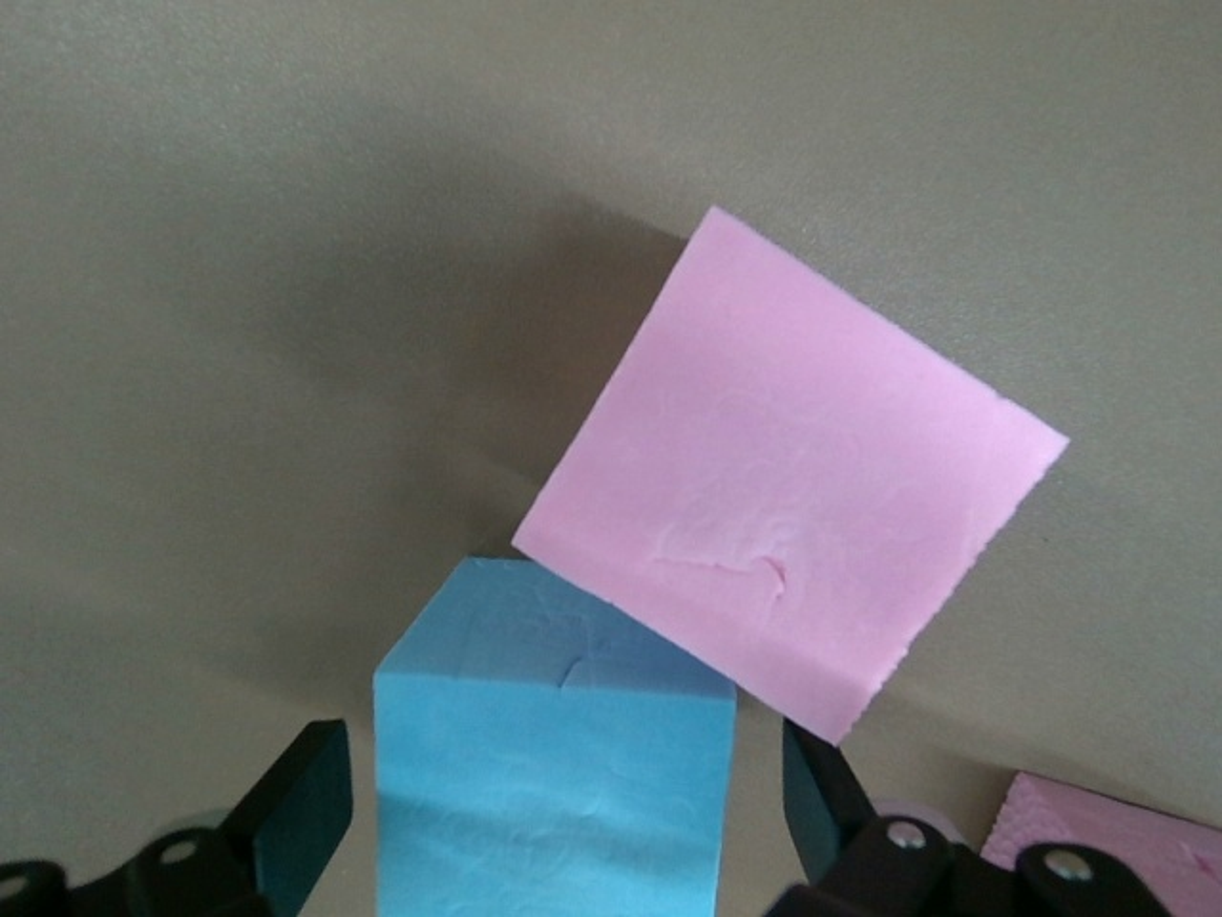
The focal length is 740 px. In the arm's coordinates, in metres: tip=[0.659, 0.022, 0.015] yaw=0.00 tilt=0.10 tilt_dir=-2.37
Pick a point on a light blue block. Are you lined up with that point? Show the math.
Light blue block: at (554, 740)
Spot straight below the gripper: (566, 730)
Error right in the picture: about 0.003 m
Error up in the picture: about 0.020 m
Picture right, in the arm's axes = (cos(yaw), sin(yaw)) = (cos(0.00), sin(0.00)) = (1.000, 0.000)
Picture up, in the arm's axes = (-sin(yaw), cos(yaw)) = (0.000, 1.000)
Move = error right * picture right + error up * picture up = 0.003 * (1.000, 0.000) + 0.020 * (0.000, 1.000) = (0.003, 0.020) m
New position = tip + move = (0.659, 0.022) + (0.003, 0.020) = (0.662, 0.042) m
Distance to move = sqrt(0.003^2 + 0.020^2) = 0.02022 m
Lined up (within 0.02 m)? 0.02022 >= 0.02, so no
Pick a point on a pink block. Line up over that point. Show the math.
Pink block: at (783, 482)
Spot straight below the gripper: (566, 730)
Error right in the picture: about 0.039 m
Error up in the picture: about 0.065 m
Picture right, in the arm's axes = (cos(yaw), sin(yaw)) = (cos(0.00), sin(0.00)) = (1.000, 0.000)
Picture up, in the arm's axes = (-sin(yaw), cos(yaw)) = (0.000, 1.000)
Move = error right * picture right + error up * picture up = 0.039 * (1.000, 0.000) + 0.065 * (0.000, 1.000) = (0.039, 0.065) m
New position = tip + move = (0.659, 0.022) + (0.039, 0.065) = (0.698, 0.087) m
Distance to move = sqrt(0.039^2 + 0.065^2) = 0.076 m
Lined up to begin with (within 0.02 m)? 0.076 >= 0.02, so no
